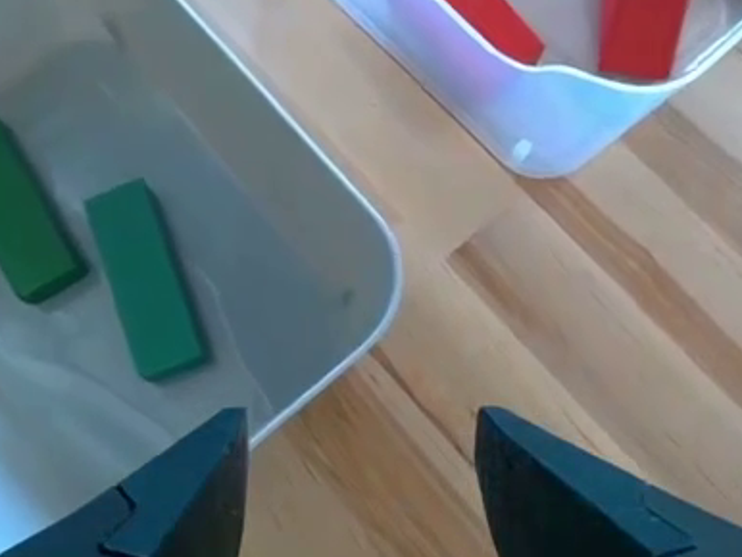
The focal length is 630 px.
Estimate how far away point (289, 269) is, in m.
0.248
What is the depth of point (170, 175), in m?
0.255
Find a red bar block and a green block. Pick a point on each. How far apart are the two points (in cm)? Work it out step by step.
Red bar block: pixel (637, 64), depth ≈ 24.8 cm
Green block: pixel (43, 266), depth ≈ 23.3 cm
Difference across the image ≈ 24.5 cm
Depth difference = 24.8 − 23.3 = 1.5 cm
Distance = √(difference across the image² + depth difference²) = √(24.5² + 1.5²) = 24.5 cm
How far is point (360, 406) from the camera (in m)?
0.236
